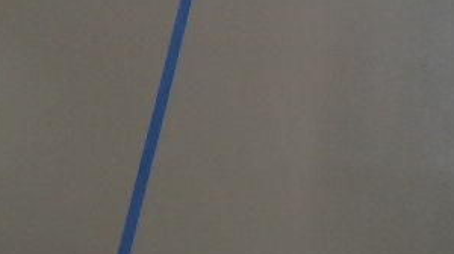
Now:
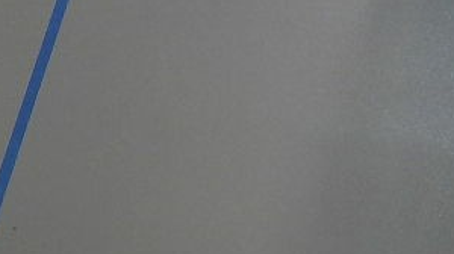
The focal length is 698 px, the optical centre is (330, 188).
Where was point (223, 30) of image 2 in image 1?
[334, 78]
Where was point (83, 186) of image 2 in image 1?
[208, 239]
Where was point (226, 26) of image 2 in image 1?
[337, 73]
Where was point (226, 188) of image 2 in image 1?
[350, 235]
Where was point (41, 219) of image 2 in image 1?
out of view
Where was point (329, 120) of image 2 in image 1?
[449, 162]
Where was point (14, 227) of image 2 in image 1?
out of view
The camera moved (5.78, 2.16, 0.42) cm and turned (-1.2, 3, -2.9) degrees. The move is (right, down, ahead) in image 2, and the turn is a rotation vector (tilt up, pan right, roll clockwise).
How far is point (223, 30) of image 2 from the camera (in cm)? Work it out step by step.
Match in image 1: (334, 78)
Lens distortion: small
Without the rotation = (334, 78) rotated by (1.2, -3, 2.9) degrees = (303, 62)
Disparity in x = 303 - 223 = 80 px
Pixels from centre = 303 - 330 = -27 px
Depth = (focal length · move right - pixels from centre · move ahead) / disparity = (698 · 5.78 - (-27) · 0.42) / 80 = (4034.44 - (-11.34)) / 80 = 4045.78 / 80 = 50.6 cm
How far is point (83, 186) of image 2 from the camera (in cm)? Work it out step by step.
Match in image 1: (208, 239)
Lens distortion: small
Without the rotation = (208, 239) rotated by (1.2, -3, 2.9) degrees = (168, 218)
Disparity in x = 168 - 83 = 85 px
Pixels from centre = 168 - 330 = -162 px
Depth = (focal length · move right - pixels from centre · move ahead) / disparity = (698 · 5.78 - (-162) · 0.42) / 85 = (4034.44 - (-68.04)) / 85 = 4102.48 / 85 = 48.3 cm
